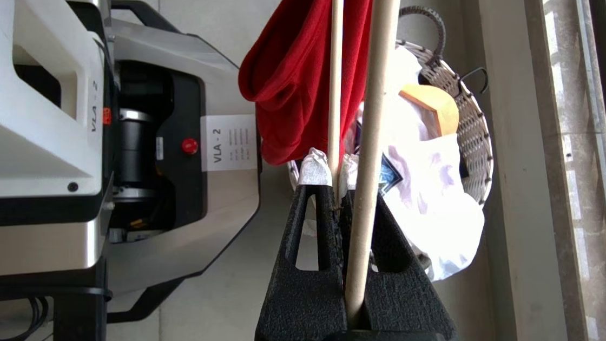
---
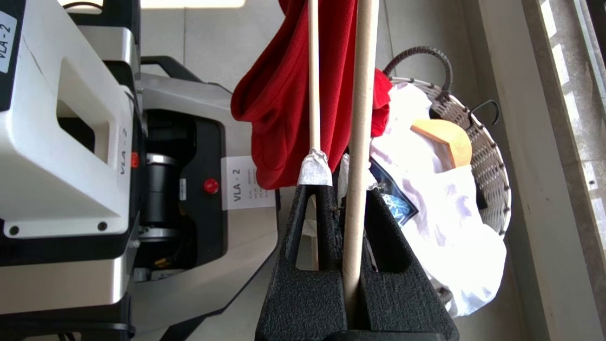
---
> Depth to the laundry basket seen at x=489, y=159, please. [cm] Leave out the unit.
63.3
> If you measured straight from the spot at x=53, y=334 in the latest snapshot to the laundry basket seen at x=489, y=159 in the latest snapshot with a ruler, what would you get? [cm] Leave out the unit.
69.7
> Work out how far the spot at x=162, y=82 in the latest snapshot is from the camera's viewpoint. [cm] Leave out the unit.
72.6
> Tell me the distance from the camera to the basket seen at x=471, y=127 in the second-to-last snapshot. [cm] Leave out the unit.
63.8
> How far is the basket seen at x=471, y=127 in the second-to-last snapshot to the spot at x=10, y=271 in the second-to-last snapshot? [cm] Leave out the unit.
69.7
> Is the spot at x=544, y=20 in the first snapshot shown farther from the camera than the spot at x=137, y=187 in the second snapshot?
Yes.
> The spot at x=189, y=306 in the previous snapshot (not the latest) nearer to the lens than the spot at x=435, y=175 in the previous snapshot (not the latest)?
No.
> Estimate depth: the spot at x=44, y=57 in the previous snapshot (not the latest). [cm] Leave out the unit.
34.7
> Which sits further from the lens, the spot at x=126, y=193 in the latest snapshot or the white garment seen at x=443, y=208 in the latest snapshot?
white garment seen at x=443, y=208 in the latest snapshot
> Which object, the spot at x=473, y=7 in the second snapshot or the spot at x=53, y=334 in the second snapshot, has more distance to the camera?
spot at x=473, y=7 in the second snapshot
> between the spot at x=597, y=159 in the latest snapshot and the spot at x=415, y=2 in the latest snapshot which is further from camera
spot at x=415, y=2 in the latest snapshot
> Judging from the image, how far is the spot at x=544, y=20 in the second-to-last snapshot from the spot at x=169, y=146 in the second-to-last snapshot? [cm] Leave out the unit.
81.6
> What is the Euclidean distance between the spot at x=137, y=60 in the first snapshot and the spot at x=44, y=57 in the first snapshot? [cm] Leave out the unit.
31.4
